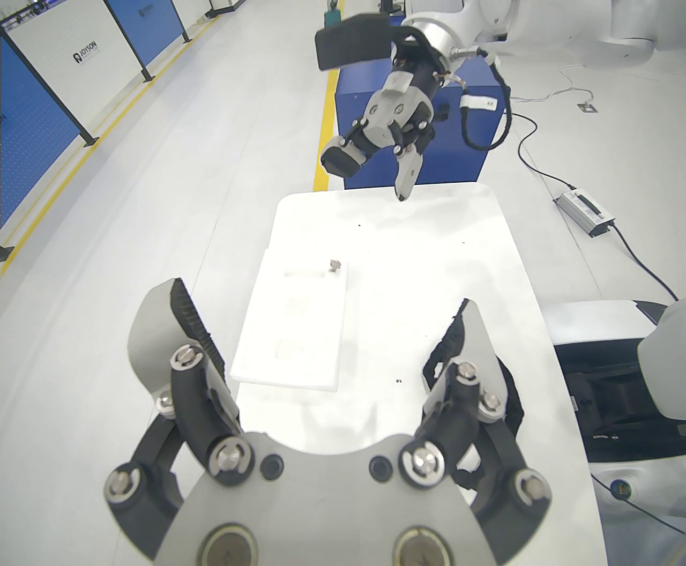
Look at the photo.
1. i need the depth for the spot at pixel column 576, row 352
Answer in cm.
71.0
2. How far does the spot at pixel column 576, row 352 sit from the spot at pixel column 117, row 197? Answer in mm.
2851
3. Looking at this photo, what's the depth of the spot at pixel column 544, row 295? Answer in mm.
1122
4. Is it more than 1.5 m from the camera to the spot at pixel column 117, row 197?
yes
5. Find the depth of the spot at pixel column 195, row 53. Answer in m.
3.526
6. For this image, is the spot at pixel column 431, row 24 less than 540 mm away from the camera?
yes
